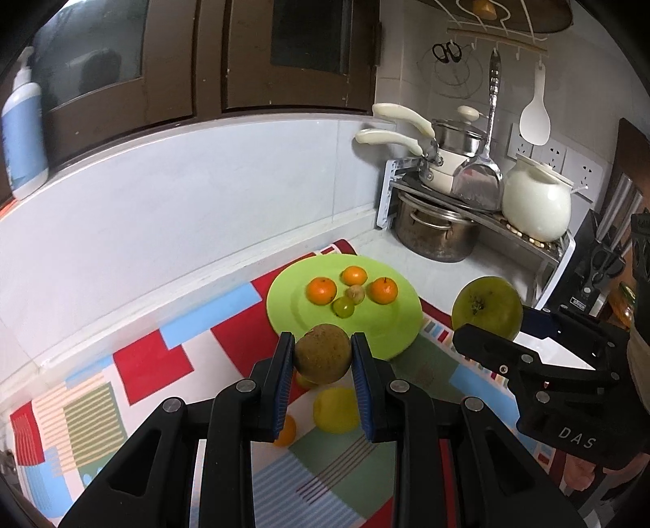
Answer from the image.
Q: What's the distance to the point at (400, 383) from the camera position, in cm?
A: approximately 7.7 centimetres
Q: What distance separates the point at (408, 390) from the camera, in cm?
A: approximately 7.4 centimetres
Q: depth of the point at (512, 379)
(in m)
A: approximately 0.087 metres
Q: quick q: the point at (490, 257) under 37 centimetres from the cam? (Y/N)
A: N
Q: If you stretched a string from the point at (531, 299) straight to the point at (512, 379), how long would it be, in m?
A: approximately 0.466 metres
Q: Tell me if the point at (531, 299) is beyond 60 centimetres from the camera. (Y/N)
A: N
